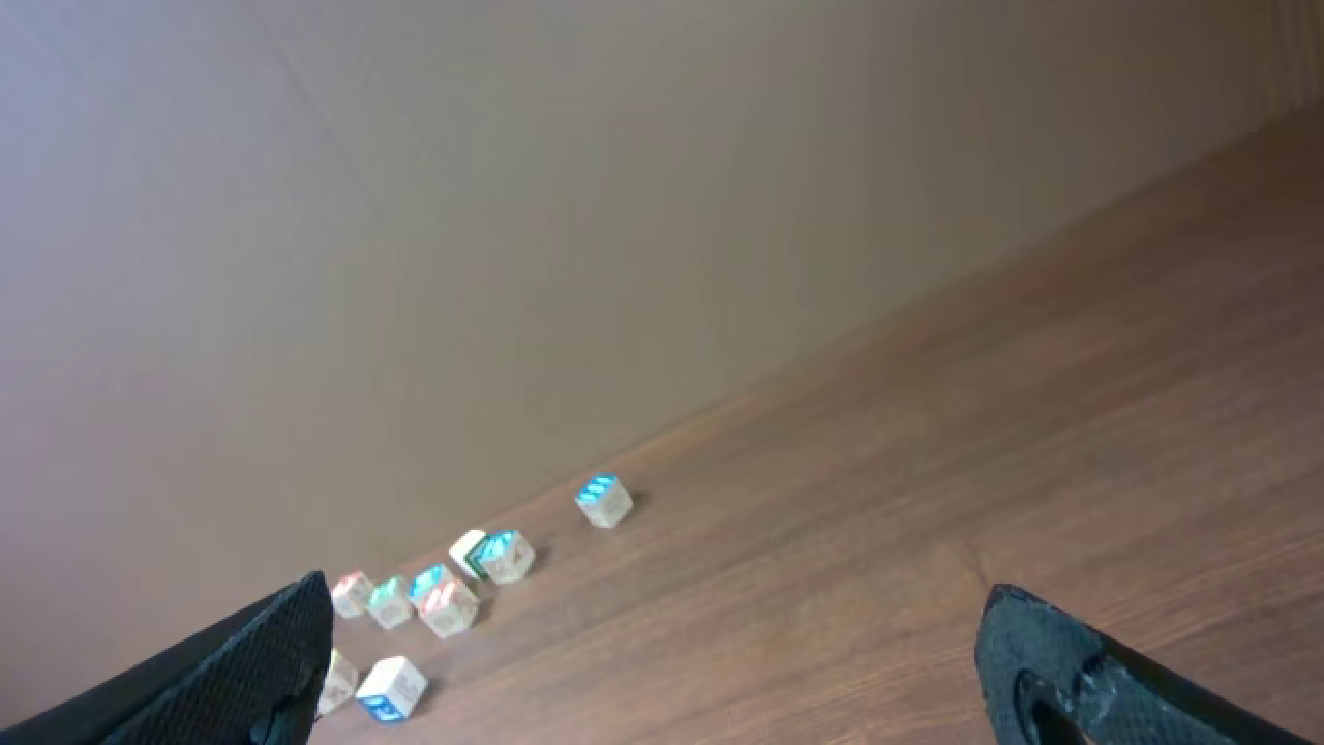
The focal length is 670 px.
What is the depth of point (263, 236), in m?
0.586
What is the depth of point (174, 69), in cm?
53.3
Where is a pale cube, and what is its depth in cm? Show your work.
Position in the image: (394, 686)
Opposite edges: (372, 670), (410, 708)
Span in pixels = √((410 - 372)² + (708 - 670)²) = 54 px
Physical span ≈ 3.9 cm
Depth = focal length × physical span / span in pixels = 670 × 3.9 / 54 = 48.4 cm
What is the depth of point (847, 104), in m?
0.549
